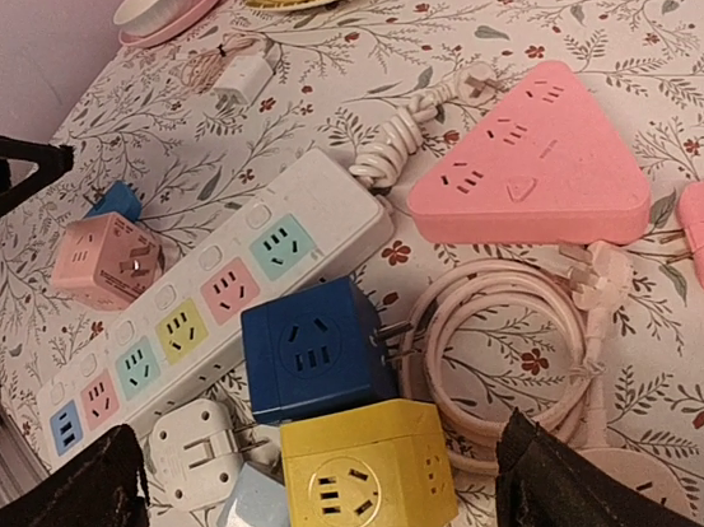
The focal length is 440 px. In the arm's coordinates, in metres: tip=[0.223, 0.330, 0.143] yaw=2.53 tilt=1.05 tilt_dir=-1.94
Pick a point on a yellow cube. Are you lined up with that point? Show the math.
Yellow cube: at (368, 474)
Going straight down, the gripper lands at: (391, 457)
Offset right in the image ≈ -0.009 m
Offset up in the image ≈ -0.006 m
Image right, in the arm's axes = (cos(yaw), sin(yaw)) = (cos(2.53), sin(2.53)) = (-0.819, 0.574)
Image up, in the arm's axes = (-sin(yaw), cos(yaw)) = (-0.574, -0.819)
Move = offset right × image right + offset up × image up = -0.009 × (-0.819, 0.574) + (-0.006) × (-0.574, -0.819) = (0.011, 0.000) m
Goal = tip + move = (0.223, 0.330) + (0.011, 0.000) = (0.234, 0.330) m
Length of the move = √(0.011² + 0.000²) = 0.011 m
Lined up (within 0.02 m)? 0.011 < 0.02, so yes
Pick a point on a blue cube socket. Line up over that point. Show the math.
Blue cube socket: at (317, 363)
Going straight down, the gripper lands at: (391, 457)
Offset right in the image ≈ -0.031 m
Offset up in the image ≈ 0.043 m
Image right, in the arm's axes = (cos(yaw), sin(yaw)) = (cos(2.53), sin(2.53)) = (-0.819, 0.574)
Image up, in the arm's axes = (-sin(yaw), cos(yaw)) = (-0.574, -0.819)
Move = offset right × image right + offset up × image up = -0.031 × (-0.819, 0.574) + 0.043 × (-0.574, -0.819) = (0.001, -0.053) m
Goal = tip + move = (0.223, 0.330) + (0.001, -0.053) = (0.224, 0.277) m
Length of the move = √(0.001² + (-0.053)²) = 0.053 m
Already lined up (within 0.02 m)? 0.053 ≥ 0.02, so no
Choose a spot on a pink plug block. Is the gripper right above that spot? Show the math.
Pink plug block: at (107, 257)
Going straight down, the gripper lands at: (391, 457)
Offset right in the image ≈ -0.195 m
Offset up in the image ≈ 0.133 m
Image right, in the arm's axes = (cos(yaw), sin(yaw)) = (cos(2.53), sin(2.53)) = (-0.819, 0.574)
Image up, in the arm's axes = (-sin(yaw), cos(yaw)) = (-0.574, -0.819)
Move = offset right × image right + offset up × image up = -0.195 × (-0.819, 0.574) + 0.133 × (-0.574, -0.819) = (0.083, -0.221) m
Goal = tip + move = (0.223, 0.330) + (0.083, -0.221) = (0.306, 0.109) m
Length of the move = √(0.083² + (-0.221)²) = 0.236 m
Lined up (within 0.02 m)? 0.236 ≥ 0.02, so no
